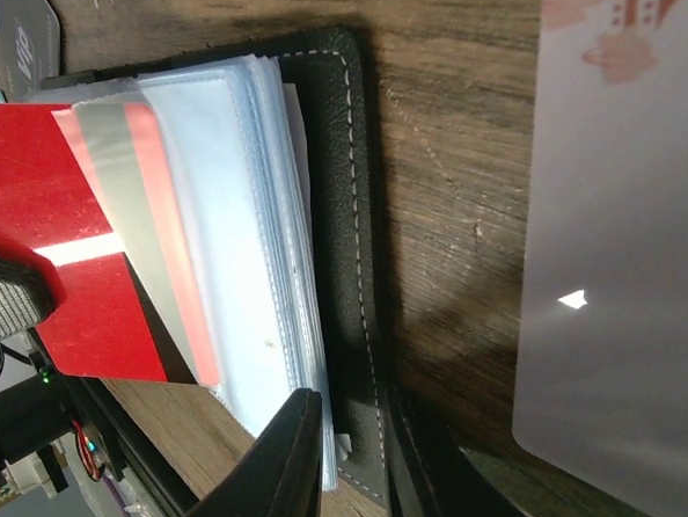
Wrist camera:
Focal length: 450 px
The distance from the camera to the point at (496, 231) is 66 millimeters.
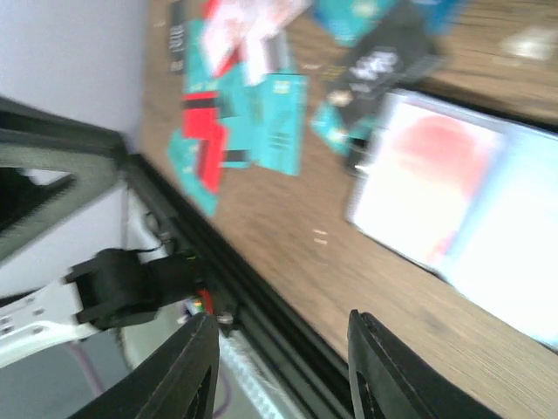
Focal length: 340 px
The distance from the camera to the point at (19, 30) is 465 millimeters.
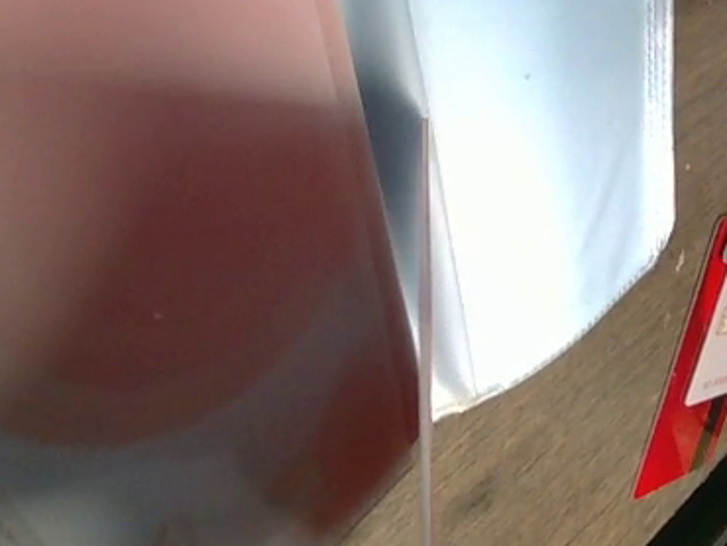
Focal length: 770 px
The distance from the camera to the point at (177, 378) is 82 millimeters.
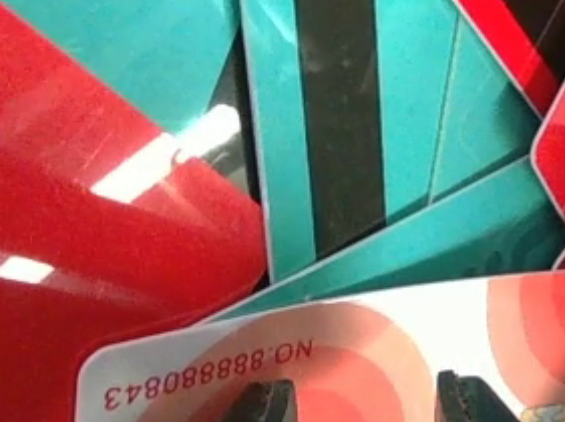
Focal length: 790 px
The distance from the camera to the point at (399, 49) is 97 millimeters.
